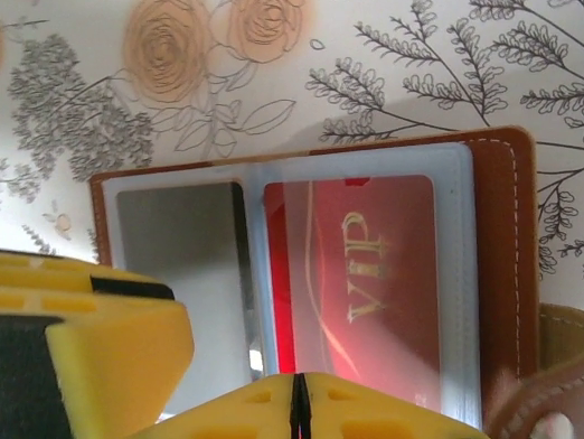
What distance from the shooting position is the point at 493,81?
0.380 feet

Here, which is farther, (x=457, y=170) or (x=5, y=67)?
(x=5, y=67)

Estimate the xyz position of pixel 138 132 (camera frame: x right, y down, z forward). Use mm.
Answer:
(-59, -33, 169)

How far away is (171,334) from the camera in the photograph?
100 mm

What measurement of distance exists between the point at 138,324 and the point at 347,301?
0.052m

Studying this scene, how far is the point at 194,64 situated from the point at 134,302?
9.2cm

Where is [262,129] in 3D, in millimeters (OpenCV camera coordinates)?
(-10, -30, 146)

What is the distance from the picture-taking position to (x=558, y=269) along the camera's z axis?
11.5 cm

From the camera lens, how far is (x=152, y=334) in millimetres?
94

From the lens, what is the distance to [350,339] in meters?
0.115

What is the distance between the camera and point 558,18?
0.108 meters

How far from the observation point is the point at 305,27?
0.135m

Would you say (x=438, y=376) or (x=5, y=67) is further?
(x=5, y=67)

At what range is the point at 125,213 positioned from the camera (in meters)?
0.160

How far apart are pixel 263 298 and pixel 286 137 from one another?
52 millimetres

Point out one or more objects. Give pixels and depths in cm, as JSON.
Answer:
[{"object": "red VIP card", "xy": [349, 265], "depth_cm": 11.2}]

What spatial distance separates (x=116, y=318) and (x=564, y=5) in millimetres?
127

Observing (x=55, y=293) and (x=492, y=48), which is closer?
(x=55, y=293)
